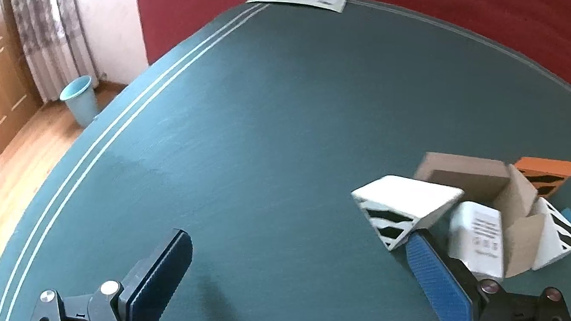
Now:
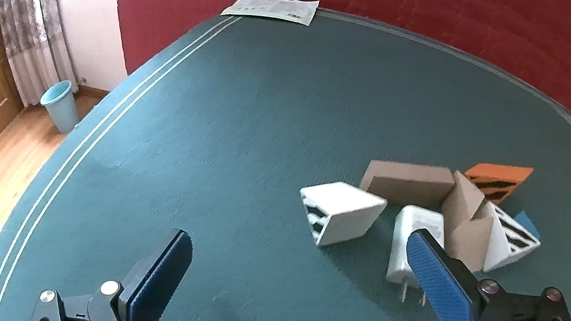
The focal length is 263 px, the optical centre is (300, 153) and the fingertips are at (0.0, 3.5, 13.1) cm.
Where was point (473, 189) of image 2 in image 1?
[526, 183]
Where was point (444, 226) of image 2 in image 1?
[501, 223]
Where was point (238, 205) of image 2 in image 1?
[278, 201]
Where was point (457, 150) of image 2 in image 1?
[497, 142]
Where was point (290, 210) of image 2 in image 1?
[337, 207]
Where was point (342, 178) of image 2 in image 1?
[391, 171]
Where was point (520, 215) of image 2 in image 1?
[566, 212]
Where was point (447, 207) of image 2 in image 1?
[500, 203]
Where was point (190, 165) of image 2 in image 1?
[220, 159]
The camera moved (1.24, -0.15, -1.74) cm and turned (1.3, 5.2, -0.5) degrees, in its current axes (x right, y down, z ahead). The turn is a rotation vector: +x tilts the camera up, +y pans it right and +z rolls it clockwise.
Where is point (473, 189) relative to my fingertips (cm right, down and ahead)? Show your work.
Match in image 1: (526, 183)
Lens distortion: too large to triangulate
Depth: about 14.5 cm
Right of the camera: about 11.4 cm
Down from the camera: about 2.3 cm
From the fingertips = (right, down, depth) - fingertips = (11.4, 2.3, 14.5) - (0.0, 3.5, 13.1) = (11.4, -1.2, 1.4) cm
Between the fingers? no
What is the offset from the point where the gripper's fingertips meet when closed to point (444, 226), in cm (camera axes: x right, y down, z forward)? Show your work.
Match in image 1: (501, 223)
Lens distortion: too large to triangulate
Depth: about 15.0 cm
Right of the camera: about 9.5 cm
Down from the camera: about 4.8 cm
From the fingertips = (right, down, depth) - fingertips = (9.5, 4.8, 15.0) - (0.0, 3.5, 13.1) = (9.5, 1.3, 1.9) cm
Between the fingers? no
